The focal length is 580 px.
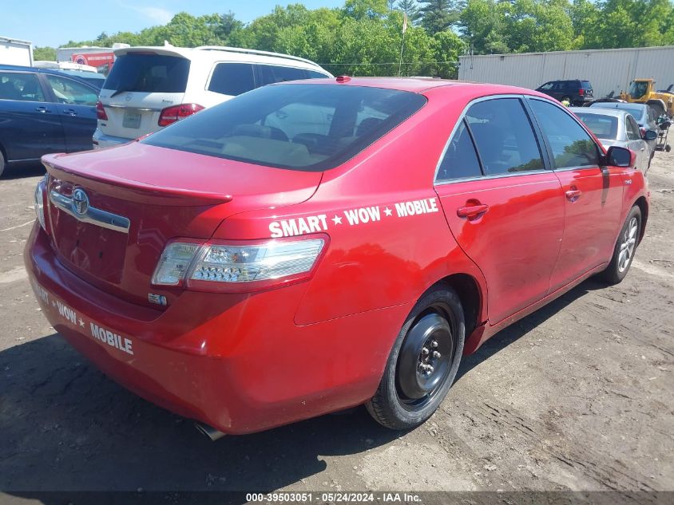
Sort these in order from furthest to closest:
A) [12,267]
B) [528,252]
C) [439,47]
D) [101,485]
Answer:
1. [439,47]
2. [12,267]
3. [528,252]
4. [101,485]

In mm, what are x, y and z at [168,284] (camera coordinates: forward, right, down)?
(2090, -603, 115)

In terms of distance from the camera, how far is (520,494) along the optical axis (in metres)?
2.52

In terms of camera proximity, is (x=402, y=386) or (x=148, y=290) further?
(x=402, y=386)

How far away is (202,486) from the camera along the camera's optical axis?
245 cm

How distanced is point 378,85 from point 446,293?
48.8 inches

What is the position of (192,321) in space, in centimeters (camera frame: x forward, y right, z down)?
(202, -50, 24)

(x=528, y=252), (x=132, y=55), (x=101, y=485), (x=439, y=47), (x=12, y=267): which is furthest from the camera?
(x=439, y=47)

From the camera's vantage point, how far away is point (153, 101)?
274 inches

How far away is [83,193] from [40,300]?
0.69 m

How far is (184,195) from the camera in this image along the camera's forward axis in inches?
81.0

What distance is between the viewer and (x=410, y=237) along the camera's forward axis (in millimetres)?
2490

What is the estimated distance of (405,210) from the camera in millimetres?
2506

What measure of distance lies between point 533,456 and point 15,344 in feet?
9.96

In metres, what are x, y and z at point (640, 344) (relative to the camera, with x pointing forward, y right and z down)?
(4.09, 2.13, 0.64)

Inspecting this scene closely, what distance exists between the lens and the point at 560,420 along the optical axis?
310cm

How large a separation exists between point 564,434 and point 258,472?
1564 mm

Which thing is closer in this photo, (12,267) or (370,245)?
(370,245)

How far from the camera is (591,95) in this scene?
103 feet

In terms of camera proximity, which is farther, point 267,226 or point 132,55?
point 132,55

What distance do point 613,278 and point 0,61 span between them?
21.7 meters

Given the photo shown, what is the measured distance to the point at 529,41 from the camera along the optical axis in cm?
6405

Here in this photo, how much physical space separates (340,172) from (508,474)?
1.56 metres
